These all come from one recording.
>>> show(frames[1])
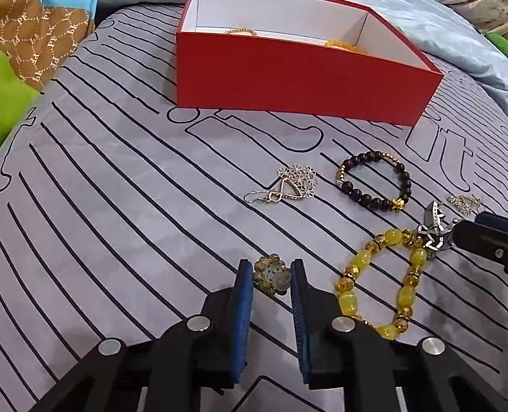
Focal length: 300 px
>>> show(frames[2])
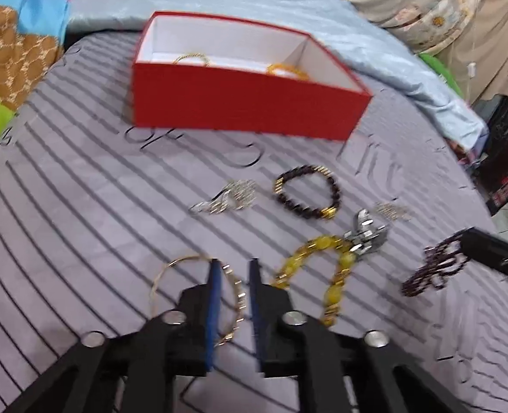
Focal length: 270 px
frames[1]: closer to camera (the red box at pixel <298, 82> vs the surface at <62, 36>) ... The red box at pixel <298, 82>
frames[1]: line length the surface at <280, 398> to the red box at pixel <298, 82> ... 8.2 inches
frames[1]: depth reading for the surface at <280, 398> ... 4.7 inches
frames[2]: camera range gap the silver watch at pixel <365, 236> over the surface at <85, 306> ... 3.2 inches
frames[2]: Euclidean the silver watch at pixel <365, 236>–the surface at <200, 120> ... 6.7 inches
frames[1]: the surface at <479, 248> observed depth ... 5.4 inches
